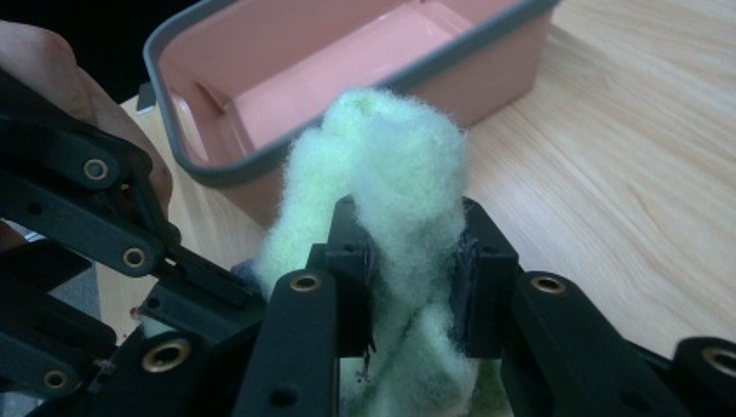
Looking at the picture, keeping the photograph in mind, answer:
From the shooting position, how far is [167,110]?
0.241 m

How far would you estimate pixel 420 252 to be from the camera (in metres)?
0.081

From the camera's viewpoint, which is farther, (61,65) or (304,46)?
(304,46)

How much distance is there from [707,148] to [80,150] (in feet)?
1.045

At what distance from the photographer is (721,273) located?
0.199 m

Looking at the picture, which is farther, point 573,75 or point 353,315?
point 573,75

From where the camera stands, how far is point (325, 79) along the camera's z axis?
352 millimetres

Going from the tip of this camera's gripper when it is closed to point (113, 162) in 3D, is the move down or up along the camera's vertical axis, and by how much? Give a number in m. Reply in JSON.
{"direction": "up", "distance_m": 0.017}

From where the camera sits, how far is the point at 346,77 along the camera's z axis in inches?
13.66

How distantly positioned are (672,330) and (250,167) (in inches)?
9.21

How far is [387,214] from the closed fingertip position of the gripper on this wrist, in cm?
3.5

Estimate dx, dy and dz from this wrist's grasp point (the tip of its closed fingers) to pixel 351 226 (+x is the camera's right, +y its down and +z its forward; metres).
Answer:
(-0.012, -0.002, -0.029)

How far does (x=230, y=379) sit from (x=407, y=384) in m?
0.037

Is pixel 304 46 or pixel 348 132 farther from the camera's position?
pixel 304 46

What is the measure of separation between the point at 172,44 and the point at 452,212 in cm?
31.5

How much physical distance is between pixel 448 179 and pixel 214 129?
0.296 meters

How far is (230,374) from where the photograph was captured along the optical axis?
0.064 metres

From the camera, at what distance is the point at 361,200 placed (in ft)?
0.278

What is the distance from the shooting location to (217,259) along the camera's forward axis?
27.7 centimetres

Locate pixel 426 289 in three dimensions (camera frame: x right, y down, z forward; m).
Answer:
(0.013, 0.018, 0.083)

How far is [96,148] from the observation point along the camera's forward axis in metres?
0.085

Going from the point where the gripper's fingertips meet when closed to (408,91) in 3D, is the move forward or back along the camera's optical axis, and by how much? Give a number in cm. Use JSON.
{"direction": "forward", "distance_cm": 10.4}

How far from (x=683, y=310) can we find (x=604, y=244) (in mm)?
48

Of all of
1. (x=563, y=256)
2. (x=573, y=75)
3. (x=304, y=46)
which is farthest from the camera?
(x=304, y=46)

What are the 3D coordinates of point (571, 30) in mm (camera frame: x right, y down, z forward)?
(173, -150, 316)

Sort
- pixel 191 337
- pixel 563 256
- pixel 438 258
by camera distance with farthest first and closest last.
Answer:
pixel 563 256
pixel 438 258
pixel 191 337

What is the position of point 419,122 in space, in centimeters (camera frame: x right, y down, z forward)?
(1.1, -1.8, 8.1)
